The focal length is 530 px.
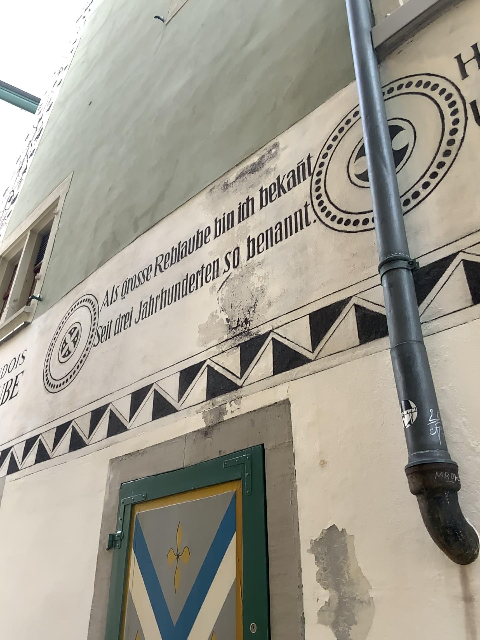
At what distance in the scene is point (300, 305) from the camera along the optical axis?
2164mm

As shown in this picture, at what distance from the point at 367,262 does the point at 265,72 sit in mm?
1702

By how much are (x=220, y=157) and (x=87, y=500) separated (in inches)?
80.0

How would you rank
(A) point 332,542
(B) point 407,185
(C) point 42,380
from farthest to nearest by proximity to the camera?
1. (C) point 42,380
2. (B) point 407,185
3. (A) point 332,542

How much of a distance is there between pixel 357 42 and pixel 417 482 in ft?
6.12

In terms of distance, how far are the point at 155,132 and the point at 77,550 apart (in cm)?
300

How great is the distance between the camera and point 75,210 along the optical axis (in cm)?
499

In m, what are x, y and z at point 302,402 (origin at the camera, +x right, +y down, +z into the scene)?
(0.23, 0.33, 1.96)

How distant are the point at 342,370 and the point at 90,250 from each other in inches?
110

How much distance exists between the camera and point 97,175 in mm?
4922

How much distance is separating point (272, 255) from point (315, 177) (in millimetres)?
397

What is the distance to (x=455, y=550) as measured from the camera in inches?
52.6

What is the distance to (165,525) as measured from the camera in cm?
227

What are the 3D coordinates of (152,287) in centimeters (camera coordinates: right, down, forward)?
(-50, -15, 310)

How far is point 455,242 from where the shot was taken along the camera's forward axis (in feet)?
5.80

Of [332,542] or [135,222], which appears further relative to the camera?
[135,222]

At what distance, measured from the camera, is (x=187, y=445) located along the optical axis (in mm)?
2375

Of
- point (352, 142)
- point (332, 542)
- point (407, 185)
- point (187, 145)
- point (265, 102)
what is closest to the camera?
point (332, 542)

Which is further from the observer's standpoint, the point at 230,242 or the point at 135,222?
the point at 135,222

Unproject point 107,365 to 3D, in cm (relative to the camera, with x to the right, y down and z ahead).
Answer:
(-78, 31, 317)

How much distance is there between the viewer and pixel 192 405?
2.44 metres

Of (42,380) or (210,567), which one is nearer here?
(210,567)

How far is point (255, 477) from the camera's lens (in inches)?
79.0
